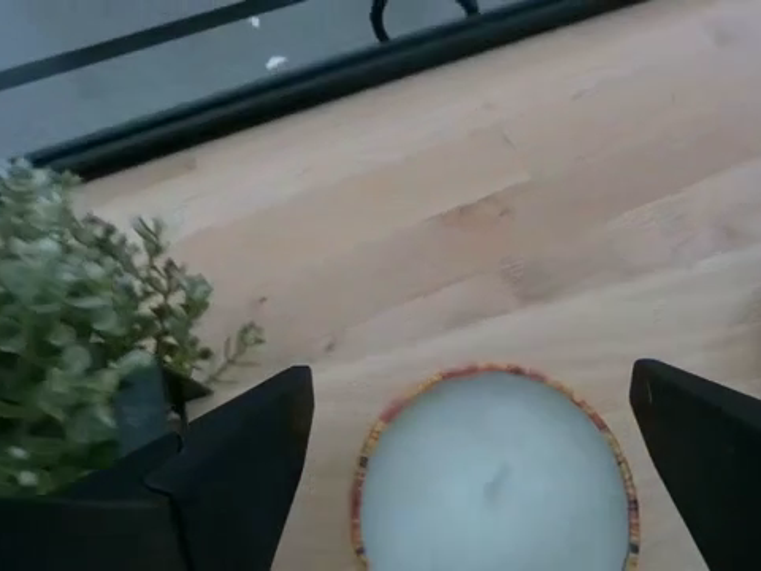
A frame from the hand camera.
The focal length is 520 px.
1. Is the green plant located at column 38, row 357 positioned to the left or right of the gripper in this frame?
left
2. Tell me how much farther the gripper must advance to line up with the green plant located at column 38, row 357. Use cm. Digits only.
1.2
